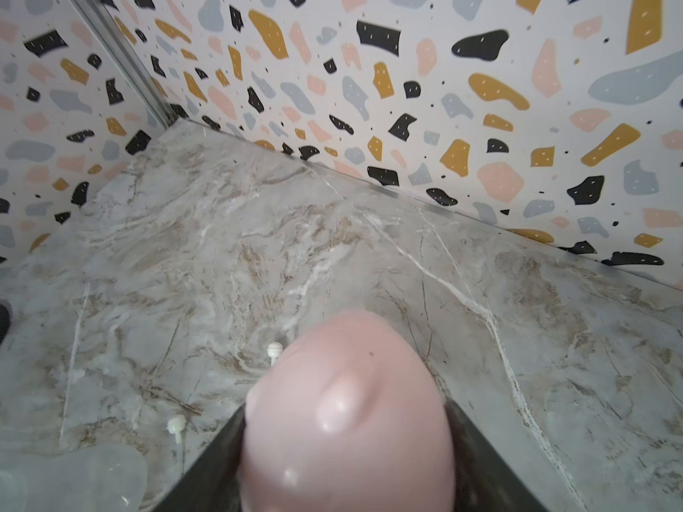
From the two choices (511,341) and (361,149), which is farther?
(361,149)

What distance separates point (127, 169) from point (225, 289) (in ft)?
1.190

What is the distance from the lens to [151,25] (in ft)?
1.579

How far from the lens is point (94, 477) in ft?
1.067

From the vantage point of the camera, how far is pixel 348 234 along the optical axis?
43.6 cm

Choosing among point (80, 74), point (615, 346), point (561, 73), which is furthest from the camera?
point (80, 74)

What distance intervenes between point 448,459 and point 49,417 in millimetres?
502

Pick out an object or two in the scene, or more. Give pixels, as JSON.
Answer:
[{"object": "cap", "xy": [346, 412]}]

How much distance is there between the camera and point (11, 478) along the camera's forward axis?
13.28 inches

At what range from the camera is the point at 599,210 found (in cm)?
33.1

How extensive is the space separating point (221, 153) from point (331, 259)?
32.5cm

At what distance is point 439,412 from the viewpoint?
0.081 m

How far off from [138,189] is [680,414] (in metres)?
0.810

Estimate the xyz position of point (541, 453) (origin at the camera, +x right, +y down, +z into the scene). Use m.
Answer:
(0.200, 0.183, 0.280)

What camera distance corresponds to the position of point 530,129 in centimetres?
30.6

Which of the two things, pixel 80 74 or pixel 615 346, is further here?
pixel 80 74

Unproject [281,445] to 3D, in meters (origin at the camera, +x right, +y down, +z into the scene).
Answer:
(-0.015, 0.043, 0.070)

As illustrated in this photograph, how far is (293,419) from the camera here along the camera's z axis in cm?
7.2
